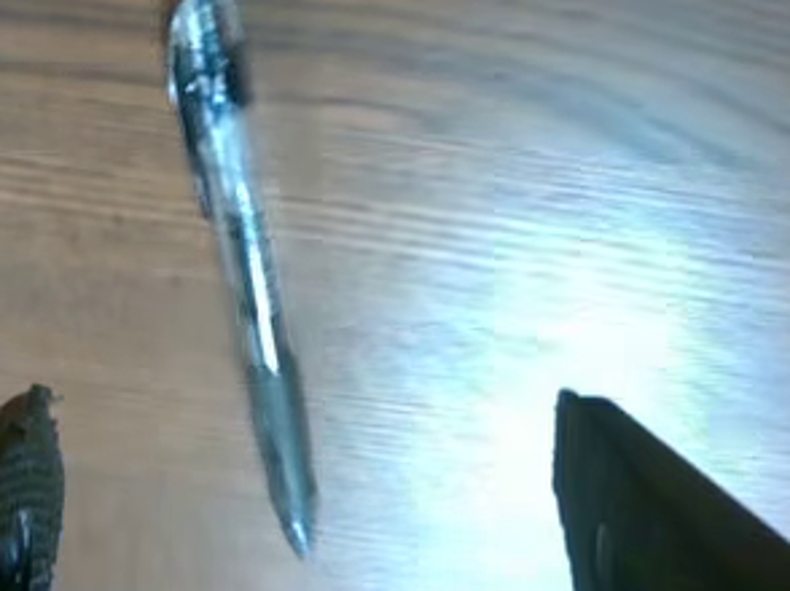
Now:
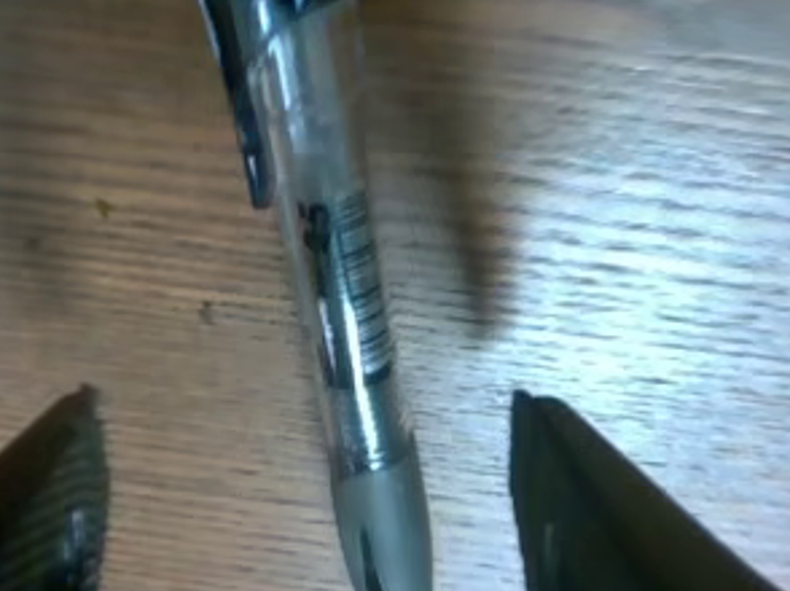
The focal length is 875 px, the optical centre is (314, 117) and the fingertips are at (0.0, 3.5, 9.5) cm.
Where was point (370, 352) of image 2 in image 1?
[269, 301]
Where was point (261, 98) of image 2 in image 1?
[207, 158]
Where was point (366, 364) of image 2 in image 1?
[268, 308]
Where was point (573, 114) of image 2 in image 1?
[371, 170]
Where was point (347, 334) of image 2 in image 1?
[254, 289]
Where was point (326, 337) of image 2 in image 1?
[239, 288]
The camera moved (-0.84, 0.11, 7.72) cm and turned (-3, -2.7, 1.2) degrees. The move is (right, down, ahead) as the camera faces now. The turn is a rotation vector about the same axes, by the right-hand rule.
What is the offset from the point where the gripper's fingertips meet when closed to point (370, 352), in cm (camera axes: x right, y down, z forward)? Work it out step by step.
Match in image 1: (269, 301)
Lens distortion: small
Corrected for the turn = (269, 301) rotated by (3, 2.7, -1.2) degrees = (314, 254)
Parallax in y = 254 - 352 = -98 px
Pixels from centre = 254 - 117 = 137 px
Depth = (focal length * move down - pixels from centre * move ahead) / parallax = (875 * 0.11 - 137 * 7.72) / (-98) = (96.25 - 1057.64) / (-98) = -961.39 / (-98) = 9.8 cm
Right of the camera = (x - centre x) * depth / focal length = (370 - 314) * 9.8 / 875 = 0.6 cm
Down from the camera = (y - centre y) * depth / focal length = (352 - 117) * 9.8 / 875 = 2.6 cm
Offset = (right, down, depth) - fingertips = (0.6, 2.6, 9.8) - (0.0, 3.5, 9.5) = (0.6, -0.9, 0.3) cm
Between the fingers? maybe
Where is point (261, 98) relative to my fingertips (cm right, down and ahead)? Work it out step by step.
Match in image 1: (207, 158)
Lens distortion: small
Corrected for the turn = (207, 158) rotated by (3, 2.7, -1.2) degrees = (249, 114)
Parallax in y = 114 - 98 = 16 px
Pixels from centre = 114 - 117 = -3 px
Depth = (focal length * move down - pixels from centre * move ahead) / parallax = (875 * 0.11 - (-3) * 7.72) / 16 = (96.25 - (-23.16)) / 16 = 119.41 / 16 = 7.5 cm
Right of the camera = (x - centre x) * depth / focal length = (261 - 314) * 7.5 / 875 = -0.5 cm
Down from the camera = (y - centre y) * depth / focal length = (98 - 117) * 7.5 / 875 = -0.2 cm
Offset = (right, down, depth) - fingertips = (-0.5, -0.2, 7.5) - (0.0, 3.5, 9.5) = (-0.5, -3.7, -2.0) cm
Between the fingers? no
